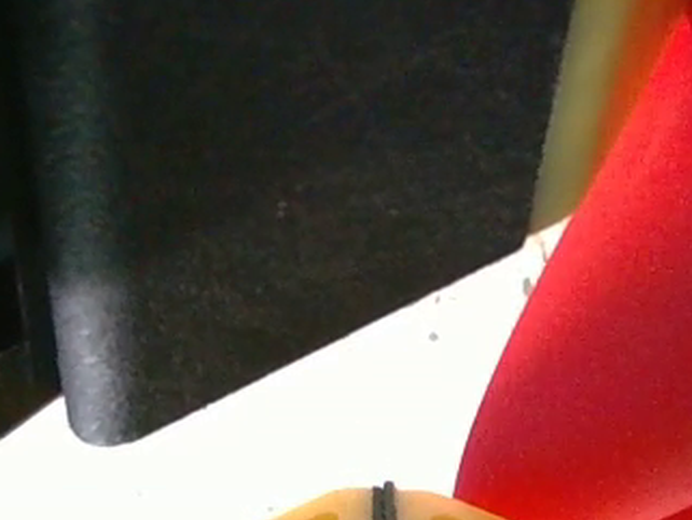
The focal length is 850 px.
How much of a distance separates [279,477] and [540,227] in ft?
0.359

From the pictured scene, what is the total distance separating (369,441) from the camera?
0.454 feet

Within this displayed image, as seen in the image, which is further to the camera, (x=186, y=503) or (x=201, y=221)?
(x=186, y=503)

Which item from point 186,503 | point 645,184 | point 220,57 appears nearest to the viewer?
point 220,57

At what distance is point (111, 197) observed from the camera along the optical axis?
4.7 centimetres

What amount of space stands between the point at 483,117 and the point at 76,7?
26 mm

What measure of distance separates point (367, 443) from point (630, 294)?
63 mm

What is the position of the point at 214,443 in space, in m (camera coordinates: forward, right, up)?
(0.175, -0.027, -0.037)

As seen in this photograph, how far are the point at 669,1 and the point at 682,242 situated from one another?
0.026 m

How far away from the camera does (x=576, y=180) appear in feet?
0.203

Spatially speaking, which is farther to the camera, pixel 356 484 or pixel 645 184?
pixel 356 484

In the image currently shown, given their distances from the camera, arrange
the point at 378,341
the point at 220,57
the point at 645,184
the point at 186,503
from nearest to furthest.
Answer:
the point at 220,57
the point at 645,184
the point at 378,341
the point at 186,503

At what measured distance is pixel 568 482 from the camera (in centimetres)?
9.5

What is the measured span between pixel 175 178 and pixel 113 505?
190 millimetres

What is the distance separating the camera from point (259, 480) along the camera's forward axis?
0.542 feet

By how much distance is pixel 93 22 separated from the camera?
1.64 inches

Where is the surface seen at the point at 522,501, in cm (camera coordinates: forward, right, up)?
(9.7, 2.0, -2.8)

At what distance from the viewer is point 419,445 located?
0.130 m

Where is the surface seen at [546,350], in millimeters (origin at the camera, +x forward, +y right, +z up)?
(96, 23, -10)

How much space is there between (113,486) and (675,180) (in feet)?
0.570

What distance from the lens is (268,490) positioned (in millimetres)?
164

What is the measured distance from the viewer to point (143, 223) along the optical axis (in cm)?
4.9

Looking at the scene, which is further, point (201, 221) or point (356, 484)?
point (356, 484)
